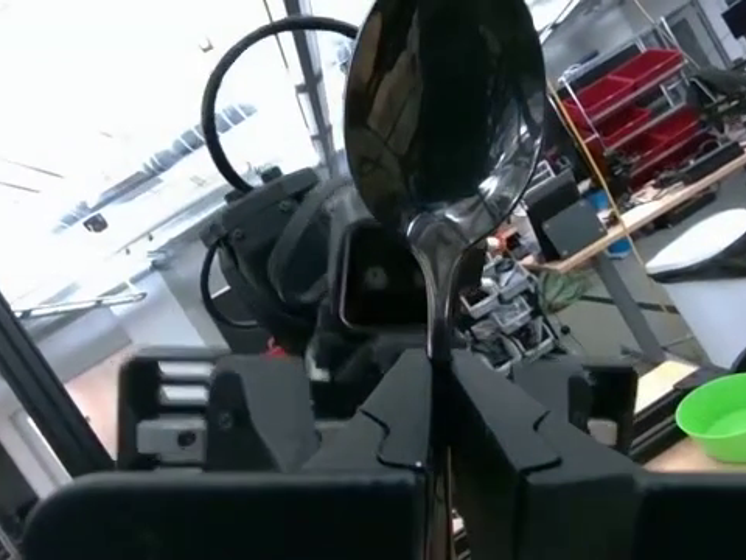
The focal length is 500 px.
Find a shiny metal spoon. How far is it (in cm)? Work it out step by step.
Location: (448, 75)
Endpoints: (355, 182), (527, 182)
Size in pixels = 527 − 355 = 172 px
Physical size ≈ 3.4 cm
Distance = focal length × physical size ÷ size in pixels = 500 × 3.4 ÷ 172 = 9.9 cm
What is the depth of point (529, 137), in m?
0.10
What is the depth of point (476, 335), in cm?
236.5
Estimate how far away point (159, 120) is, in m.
3.88
